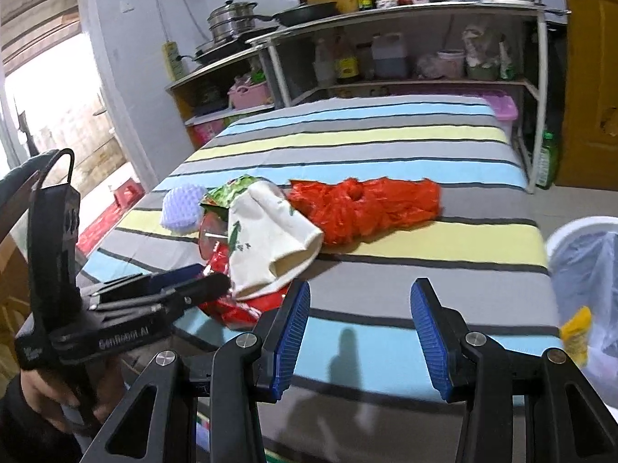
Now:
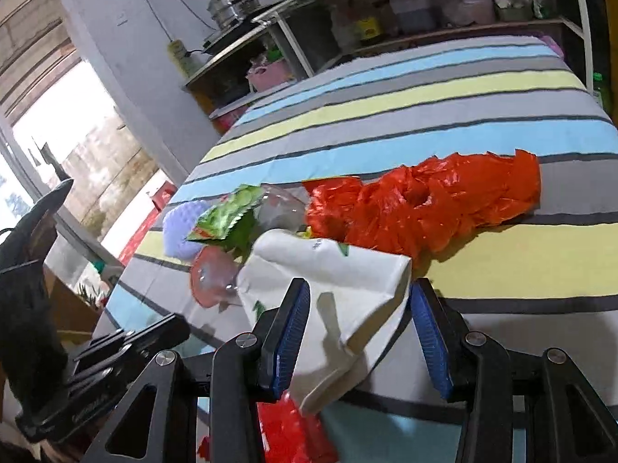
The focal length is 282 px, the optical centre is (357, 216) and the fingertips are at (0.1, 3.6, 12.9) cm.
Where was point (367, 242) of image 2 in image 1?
[322, 217]
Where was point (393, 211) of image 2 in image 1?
[340, 201]
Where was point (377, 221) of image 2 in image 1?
[329, 205]
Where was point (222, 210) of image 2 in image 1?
[228, 189]
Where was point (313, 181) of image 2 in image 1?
[293, 181]
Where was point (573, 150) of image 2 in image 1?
[477, 180]
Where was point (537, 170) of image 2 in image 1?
[438, 192]
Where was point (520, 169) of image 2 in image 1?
[424, 190]
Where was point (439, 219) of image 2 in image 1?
[368, 212]
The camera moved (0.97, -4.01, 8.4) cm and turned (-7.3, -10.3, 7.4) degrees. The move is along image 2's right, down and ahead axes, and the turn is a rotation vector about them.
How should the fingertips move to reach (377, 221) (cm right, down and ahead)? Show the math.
Match in image 1: (329, 205)
Lens distortion: small
Corrected for the turn = (329, 205) rotated by (7.3, 10.3, -7.4) degrees = (376, 169)
Disparity in y = 169 - 221 = -52 px
Pixels from centre = 169 - 216 = -47 px
Depth = (focal length × move down - pixels from centre × move ahead) / disparity = (282 × (-4.01) - (-47) × 8.4) / (-52) = (-1130.82 - (-394.8)) / (-52) = -736.02 / (-52) = 14.2 cm
Right of the camera = (x - centre x) × depth / focal length = (377 - 357) × 14.2 / 282 = 1.0 cm
Down from the camera = (y - centre y) × depth / focal length = (221 - 216) × 14.2 / 282 = 0.3 cm
Offset = (right, down, depth) - fingertips = (1.0, 0.3, 14.2) - (0.1, 3.6, 12.9) = (0.9, -3.3, 1.3) cm
Would closing now pinch that exact spot? no
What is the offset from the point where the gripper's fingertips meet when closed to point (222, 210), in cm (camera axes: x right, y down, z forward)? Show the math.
Match in image 1: (228, 189)
Lens distortion: small
Corrected for the turn = (228, 189) rotated by (7.3, 10.3, -7.4) degrees = (279, 168)
Disparity in x = 279 - 222 = 57 px
Pixels from centre = 279 - 357 = -78 px
Depth = (focal length × move right - pixels from centre × move ahead) / disparity = (282 × 0.97 - (-78) × 8.4) / 57 = (273.54 - (-655.2)) / 57 = 928.74 / 57 = 16.3 cm
Right of the camera ≈ -8.5 cm
Down from the camera ≈ -0.4 cm
Offset = (right, down, depth) - fingertips = (-8.5, -0.4, 16.3) - (0.1, 3.6, 12.9) = (-8.6, -4.0, 3.4) cm
Would closing now pinch that exact spot? no
